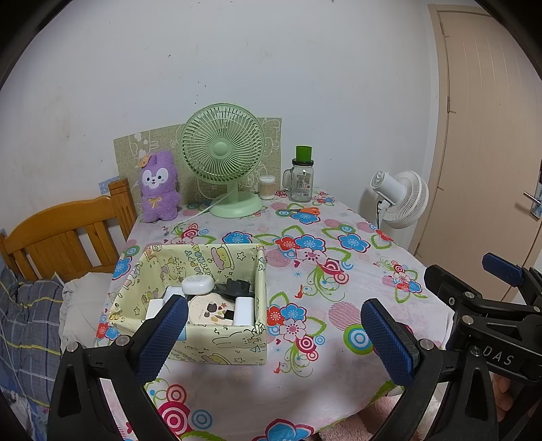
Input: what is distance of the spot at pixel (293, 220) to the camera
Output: Roughly 586 millimeters from the viewpoint.
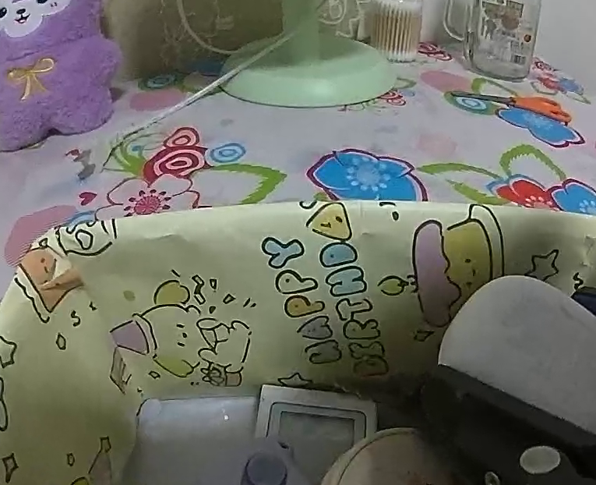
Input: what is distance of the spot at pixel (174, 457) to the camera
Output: Roughly 165 millimeters from the viewpoint.
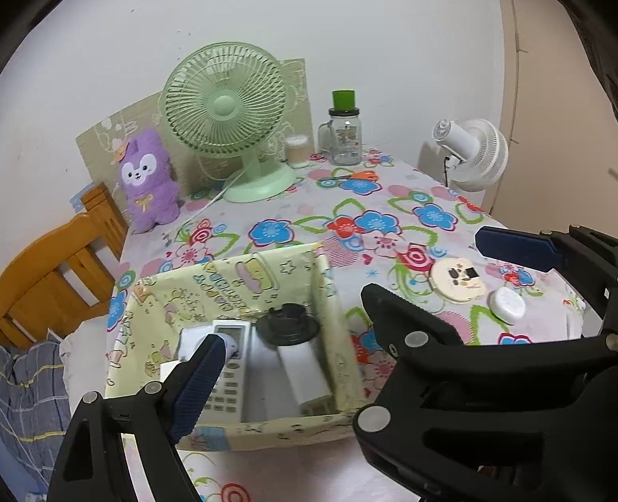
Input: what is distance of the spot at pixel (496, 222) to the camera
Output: Roughly 370 millimeters from the viewpoint.
